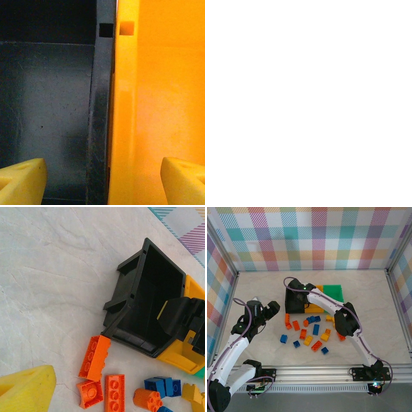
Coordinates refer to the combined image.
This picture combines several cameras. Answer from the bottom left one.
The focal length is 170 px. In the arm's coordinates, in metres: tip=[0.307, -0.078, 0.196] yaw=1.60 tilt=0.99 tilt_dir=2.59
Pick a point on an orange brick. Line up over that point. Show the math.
Orange brick: pixel (94, 356)
Spot straight below the gripper: (44, 369)
Offset right in the picture ≈ 0.058 m
Offset up in the picture ≈ 0.016 m
Picture right, in the arm's axes = (cos(yaw), sin(yaw)) = (cos(1.60), sin(1.60)) = (-0.029, 1.000)
Picture up, in the arm's axes = (-sin(yaw), cos(yaw)) = (-1.000, -0.029)
Move = offset right * picture right + offset up * picture up = 0.058 * (-0.029, 1.000) + 0.016 * (-1.000, -0.029) = (-0.018, 0.058) m
New position = tip + move = (0.307, -0.078) + (-0.018, 0.058) = (0.289, -0.020) m
Length of the move = sqrt((-0.018)^2 + 0.058^2) = 0.061 m
Lined up already (within 0.02 m)? 0.061 >= 0.02, so no
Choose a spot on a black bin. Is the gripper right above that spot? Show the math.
Black bin: pixel (160, 288)
Spot straight below the gripper: (44, 369)
Offset right in the picture ≈ 0.218 m
Offset up in the picture ≈ 0.171 m
Picture right, in the arm's axes = (cos(yaw), sin(yaw)) = (cos(1.60), sin(1.60)) = (-0.029, 1.000)
Picture up, in the arm's axes = (-sin(yaw), cos(yaw)) = (-1.000, -0.029)
Move = offset right * picture right + offset up * picture up = 0.218 * (-0.029, 1.000) + 0.171 * (-1.000, -0.029) = (-0.177, 0.213) m
New position = tip + move = (0.307, -0.078) + (-0.177, 0.213) = (0.130, 0.135) m
Length of the move = sqrt((-0.177)^2 + 0.213^2) = 0.277 m
Lined up (within 0.02 m)? 0.277 >= 0.02, so no
